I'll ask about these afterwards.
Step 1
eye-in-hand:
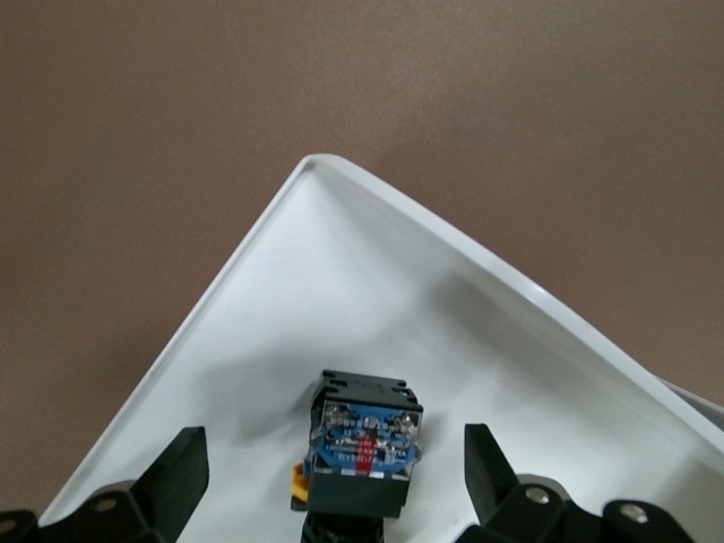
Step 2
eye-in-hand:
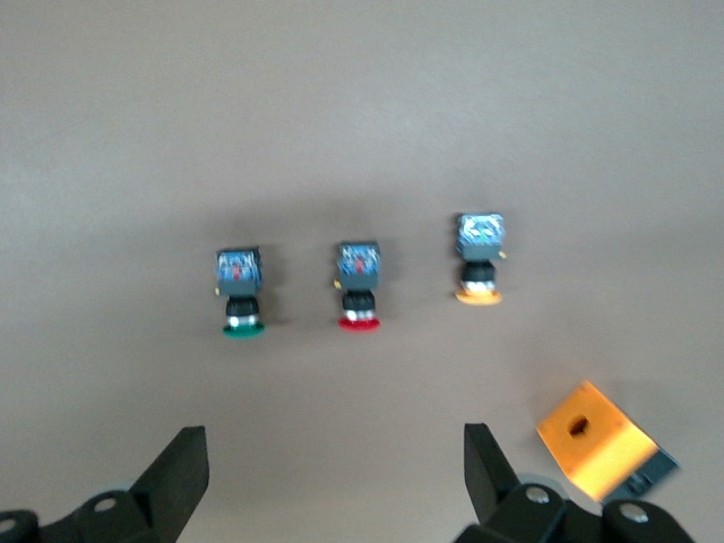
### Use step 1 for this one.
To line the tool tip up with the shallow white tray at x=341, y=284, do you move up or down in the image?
up

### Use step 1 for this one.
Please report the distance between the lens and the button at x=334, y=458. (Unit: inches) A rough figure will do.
5

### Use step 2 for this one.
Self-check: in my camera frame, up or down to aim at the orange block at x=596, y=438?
down

